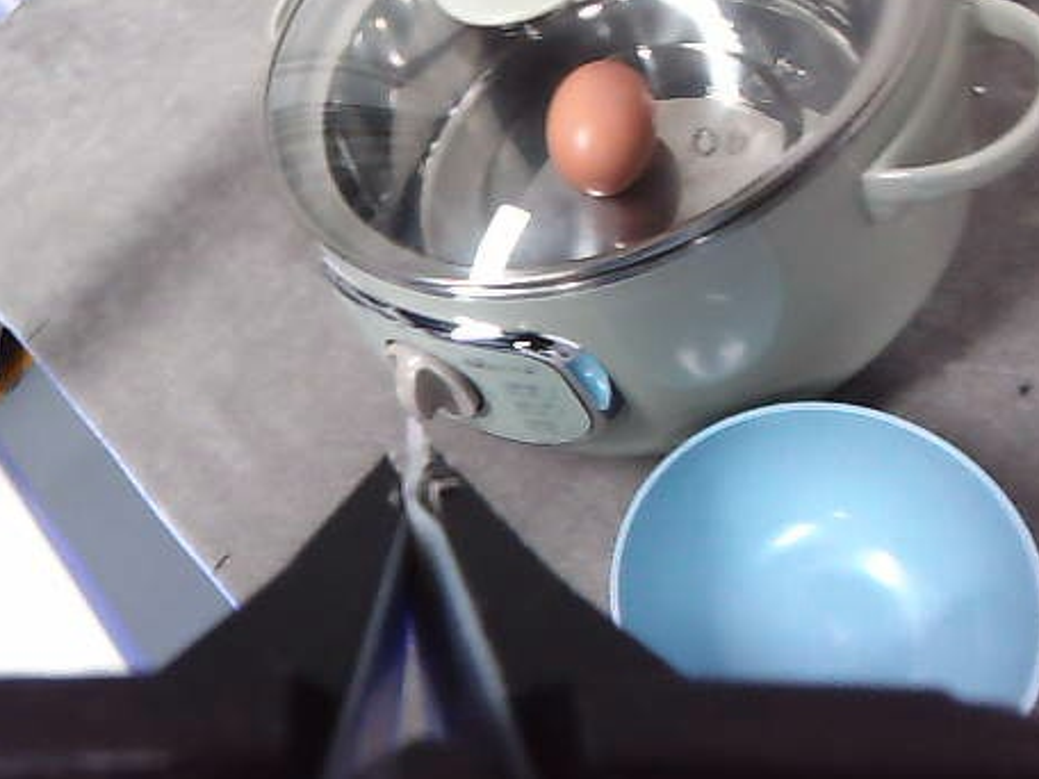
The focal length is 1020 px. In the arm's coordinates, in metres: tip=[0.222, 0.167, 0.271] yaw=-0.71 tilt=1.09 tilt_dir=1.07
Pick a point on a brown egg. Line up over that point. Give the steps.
Brown egg: pixel (600, 128)
Where the gripper would land: below the image
Error right in the image ≈ 0.013 m
Error up in the image ≈ 0.220 m
Image right, in the arm's axes = (cos(yaw), sin(yaw)) = (cos(-0.71), sin(-0.71)) = (0.758, -0.652)
Image up, in the arm's axes = (-sin(yaw), cos(yaw)) = (0.652, 0.758)
Move = error right × image right + error up × image up = 0.013 × (0.758, -0.652) + 0.220 × (0.652, 0.758) = (0.153, 0.158) m
New position = tip + move = (0.222, 0.167) + (0.153, 0.158) = (0.375, 0.325) m
Length of the move = √(0.153² + 0.158²) = 0.220 m
Lined up before the move (within 0.02 m)? 0.220 ≥ 0.02, so no
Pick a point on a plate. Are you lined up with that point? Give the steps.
Plate: pixel (830, 561)
Where the gripper would land: below the image
Error right in the image ≈ 0.055 m
Error up in the image ≈ 0.079 m
Image right, in the arm's axes = (cos(yaw), sin(yaw)) = (cos(-0.71), sin(-0.71)) = (0.758, -0.652)
Image up, in the arm's axes = (-sin(yaw), cos(yaw)) = (0.652, 0.758)
Move = error right × image right + error up × image up = 0.055 × (0.758, -0.652) + 0.079 × (0.652, 0.758) = (0.093, 0.024) m
New position = tip + move = (0.222, 0.167) + (0.093, 0.024) = (0.315, 0.191) m
Length of the move = √(0.093² + 0.024²) = 0.096 m
Lined up (within 0.02 m)? 0.096 ≥ 0.02, so no
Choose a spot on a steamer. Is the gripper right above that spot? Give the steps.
Steamer: pixel (739, 308)
Where the gripper would land: below the image
Error right in the image ≈ 0.045 m
Error up in the image ≈ 0.123 m
Image right, in the arm's axes = (cos(yaw), sin(yaw)) = (cos(-0.71), sin(-0.71)) = (0.758, -0.652)
Image up, in the arm's axes = (-sin(yaw), cos(yaw)) = (0.652, 0.758)
Move = error right × image right + error up × image up = 0.045 × (0.758, -0.652) + 0.123 × (0.652, 0.758) = (0.114, 0.064) m
New position = tip + move = (0.222, 0.167) + (0.114, 0.064) = (0.336, 0.231) m
Length of the move = √(0.114² + 0.064²) = 0.131 m
Lined up (within 0.02 m)? 0.131 ≥ 0.02, so no
